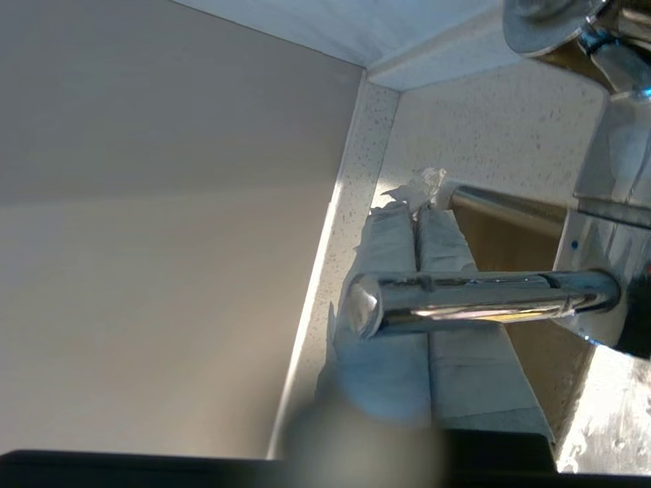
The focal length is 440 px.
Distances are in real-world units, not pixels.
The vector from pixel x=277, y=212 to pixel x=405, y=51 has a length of 23.7 cm.
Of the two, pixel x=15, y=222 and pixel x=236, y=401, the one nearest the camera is pixel x=15, y=222.
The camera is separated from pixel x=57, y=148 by 47.6 cm.
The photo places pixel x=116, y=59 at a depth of 47.0 cm.
